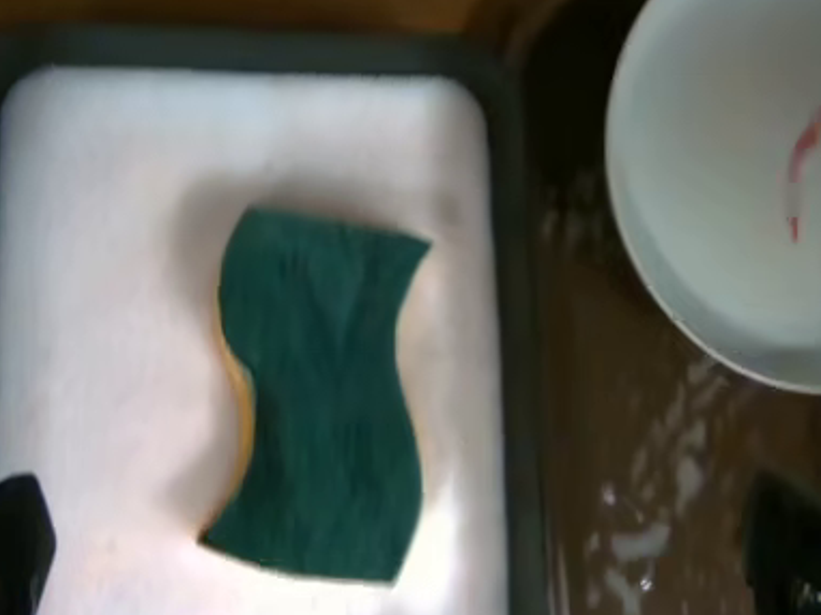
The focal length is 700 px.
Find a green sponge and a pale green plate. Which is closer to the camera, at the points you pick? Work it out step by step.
Green sponge: pixel (323, 390), depth: about 23.1 cm
Pale green plate: pixel (817, 142), depth: about 29.0 cm
Depths: 23.1 < 29.0
Closer to the camera: green sponge
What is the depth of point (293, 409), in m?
0.227
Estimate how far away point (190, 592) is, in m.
0.233
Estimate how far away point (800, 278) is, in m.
0.288
